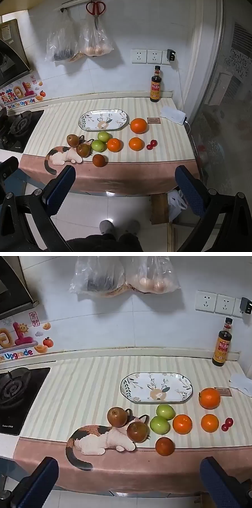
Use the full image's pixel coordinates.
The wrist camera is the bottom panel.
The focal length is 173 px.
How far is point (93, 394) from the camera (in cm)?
67.5
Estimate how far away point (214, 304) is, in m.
0.56
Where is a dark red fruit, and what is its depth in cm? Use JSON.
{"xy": [165, 445], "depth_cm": 47.0}
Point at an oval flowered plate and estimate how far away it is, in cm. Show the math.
Position in the image: (156, 388)
Endpoints: (119, 387), (193, 389)
Span in the image = sqrt((193 - 119)^2 + (389 - 387)^2) = 74 px
Physical span: about 28.2 cm
Distance = focal length * physical span / span in the image = 173 * 28.2 / 74 = 65.9 cm
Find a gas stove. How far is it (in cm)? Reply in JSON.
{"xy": [1, 399], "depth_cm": 66.9}
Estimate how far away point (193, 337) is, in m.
0.71
